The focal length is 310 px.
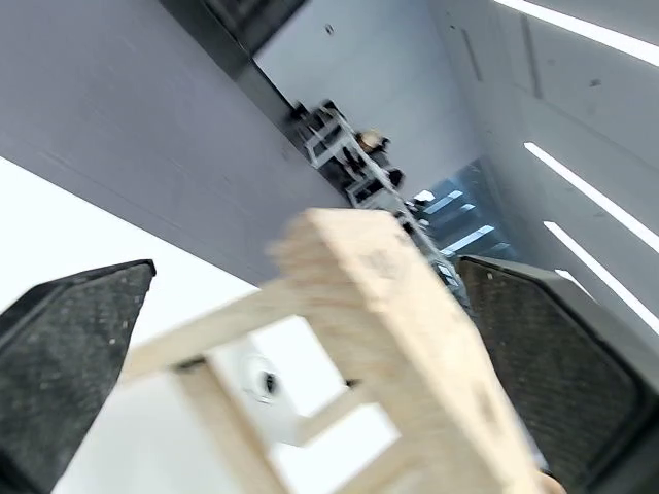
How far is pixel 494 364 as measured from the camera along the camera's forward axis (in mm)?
83

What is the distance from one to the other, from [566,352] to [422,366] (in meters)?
0.07

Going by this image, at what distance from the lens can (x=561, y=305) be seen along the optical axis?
6.2 cm

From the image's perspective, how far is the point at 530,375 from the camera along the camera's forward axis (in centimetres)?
7.0

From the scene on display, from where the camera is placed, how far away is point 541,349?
6.7 centimetres

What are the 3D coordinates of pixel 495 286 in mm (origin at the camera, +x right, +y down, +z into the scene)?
(44, 8, 80)

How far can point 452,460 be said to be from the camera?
12.6cm

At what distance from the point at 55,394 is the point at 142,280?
37 millimetres

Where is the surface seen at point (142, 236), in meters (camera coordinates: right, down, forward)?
(-0.187, -0.021, 0.323)

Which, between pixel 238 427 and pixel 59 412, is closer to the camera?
pixel 59 412

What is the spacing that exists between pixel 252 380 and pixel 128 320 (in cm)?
26.9

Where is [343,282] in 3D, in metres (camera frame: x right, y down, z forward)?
(0.008, 0.011, 0.131)

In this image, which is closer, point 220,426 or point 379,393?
point 379,393

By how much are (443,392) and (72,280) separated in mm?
128

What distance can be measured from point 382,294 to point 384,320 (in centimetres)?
1.4

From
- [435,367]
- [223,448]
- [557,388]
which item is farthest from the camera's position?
[223,448]

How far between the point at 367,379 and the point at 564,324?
0.09 m

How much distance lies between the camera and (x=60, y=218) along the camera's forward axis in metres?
0.27

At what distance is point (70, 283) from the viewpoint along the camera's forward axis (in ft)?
0.23

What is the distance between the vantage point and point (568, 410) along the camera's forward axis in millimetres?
61

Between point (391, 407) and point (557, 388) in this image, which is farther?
point (391, 407)

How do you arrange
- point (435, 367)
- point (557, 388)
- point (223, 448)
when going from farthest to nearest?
point (223, 448) > point (435, 367) > point (557, 388)

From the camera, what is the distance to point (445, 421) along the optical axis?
0.405 ft
